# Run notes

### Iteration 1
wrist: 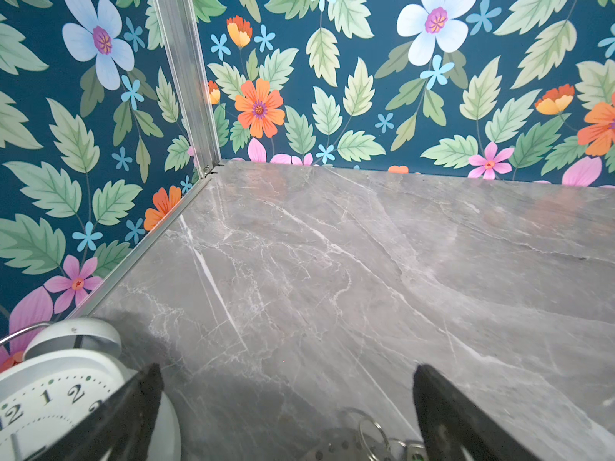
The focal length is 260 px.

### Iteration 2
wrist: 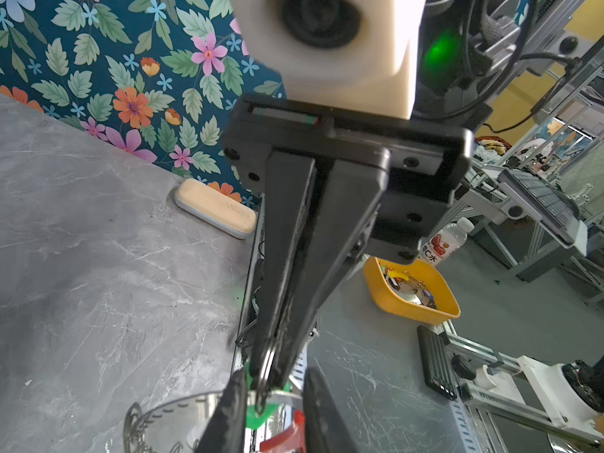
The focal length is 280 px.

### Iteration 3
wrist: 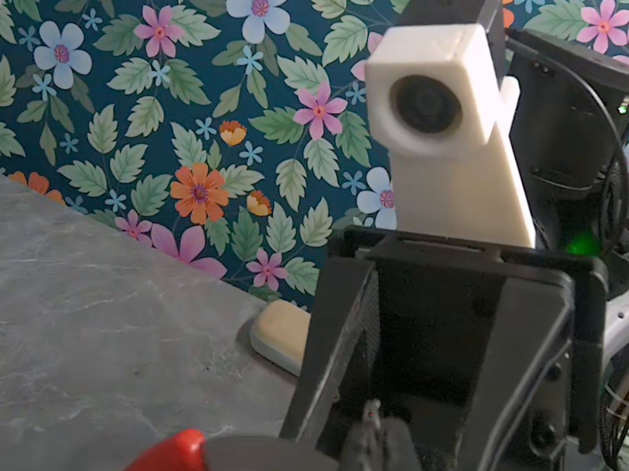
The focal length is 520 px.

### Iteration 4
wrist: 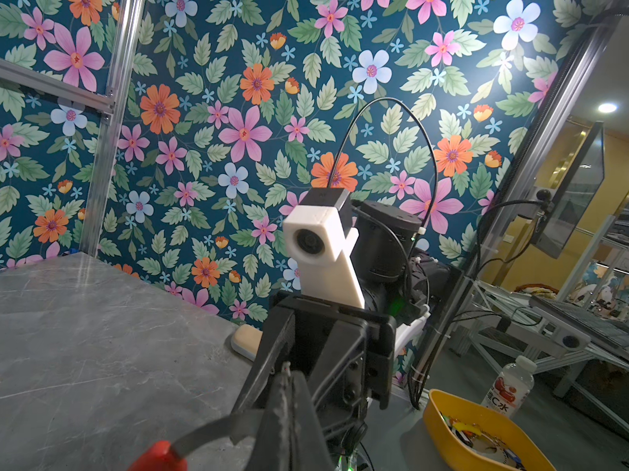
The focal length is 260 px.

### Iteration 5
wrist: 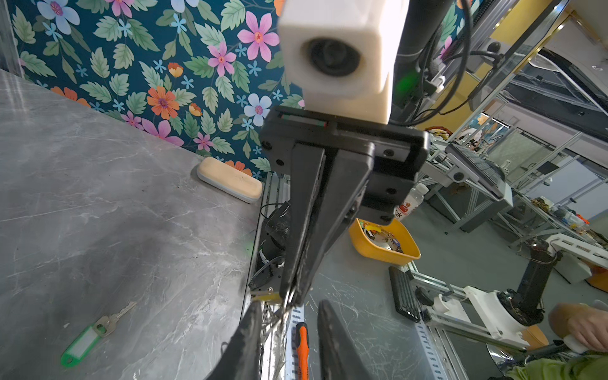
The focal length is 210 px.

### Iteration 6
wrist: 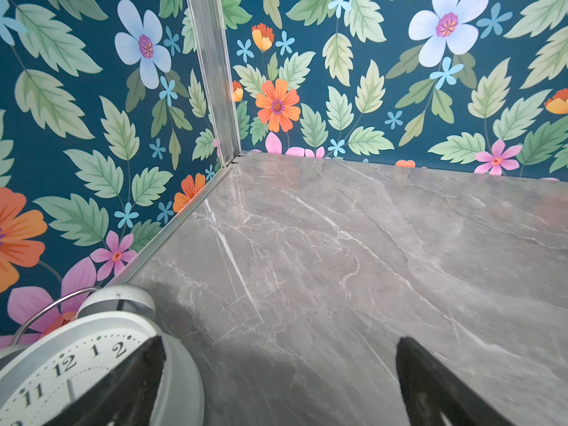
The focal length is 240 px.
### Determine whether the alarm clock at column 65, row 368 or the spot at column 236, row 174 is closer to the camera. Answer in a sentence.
For the alarm clock at column 65, row 368 versus the spot at column 236, row 174, closer to the camera is the alarm clock at column 65, row 368.

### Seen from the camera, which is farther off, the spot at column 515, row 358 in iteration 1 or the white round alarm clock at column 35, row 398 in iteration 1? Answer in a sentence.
Measured from the camera, the farther of the spot at column 515, row 358 in iteration 1 and the white round alarm clock at column 35, row 398 in iteration 1 is the spot at column 515, row 358 in iteration 1.

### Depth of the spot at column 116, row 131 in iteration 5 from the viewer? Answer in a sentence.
The range from the camera to the spot at column 116, row 131 in iteration 5 is 21.5 inches.

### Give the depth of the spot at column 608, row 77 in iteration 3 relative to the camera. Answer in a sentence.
The spot at column 608, row 77 in iteration 3 lies at roughly 8.1 inches from the camera.

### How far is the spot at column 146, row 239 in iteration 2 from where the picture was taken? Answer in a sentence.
The spot at column 146, row 239 in iteration 2 lies at roughly 19.2 inches from the camera.

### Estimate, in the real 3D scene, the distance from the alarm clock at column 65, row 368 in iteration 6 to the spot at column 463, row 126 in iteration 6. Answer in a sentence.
The Euclidean distance from the alarm clock at column 65, row 368 in iteration 6 to the spot at column 463, row 126 in iteration 6 measures 20.5 inches.

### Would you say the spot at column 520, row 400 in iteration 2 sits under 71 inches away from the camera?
yes

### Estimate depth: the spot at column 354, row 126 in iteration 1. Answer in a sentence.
Looking through the camera, the spot at column 354, row 126 in iteration 1 is about 16.8 inches away.

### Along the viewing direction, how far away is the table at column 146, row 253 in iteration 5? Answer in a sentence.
Relative to the camera, the table at column 146, row 253 in iteration 5 sits at a depth of 15.1 inches.

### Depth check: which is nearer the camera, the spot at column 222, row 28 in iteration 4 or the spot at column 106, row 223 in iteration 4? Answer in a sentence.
Comparing how far the spot at column 222, row 28 in iteration 4 and the spot at column 106, row 223 in iteration 4 are from the camera, the nearer is the spot at column 222, row 28 in iteration 4.

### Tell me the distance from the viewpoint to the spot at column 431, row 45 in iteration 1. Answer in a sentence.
The spot at column 431, row 45 in iteration 1 lies at roughly 14.0 inches from the camera.

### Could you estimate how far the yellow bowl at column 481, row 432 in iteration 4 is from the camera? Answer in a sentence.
The image puts the yellow bowl at column 481, row 432 in iteration 4 at a depth of 26.4 inches.

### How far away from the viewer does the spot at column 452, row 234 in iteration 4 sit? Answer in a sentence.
In camera coordinates, the spot at column 452, row 234 in iteration 4 has a depth of 27.0 inches.

